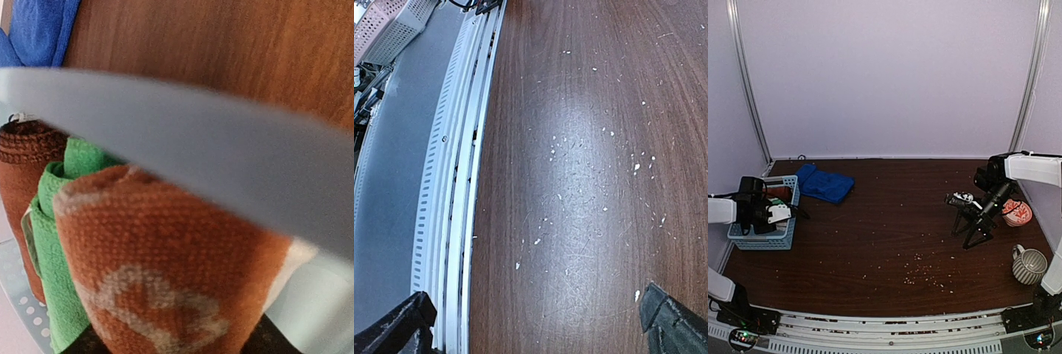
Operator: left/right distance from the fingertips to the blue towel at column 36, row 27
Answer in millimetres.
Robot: 107 millimeters left
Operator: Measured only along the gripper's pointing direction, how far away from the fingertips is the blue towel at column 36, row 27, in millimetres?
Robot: 114 millimeters
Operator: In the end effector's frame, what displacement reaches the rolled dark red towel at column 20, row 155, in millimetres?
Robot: 90 millimeters left / 49 millimeters up / 54 millimeters forward
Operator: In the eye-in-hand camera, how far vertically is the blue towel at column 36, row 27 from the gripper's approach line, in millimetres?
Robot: 132 millimeters up
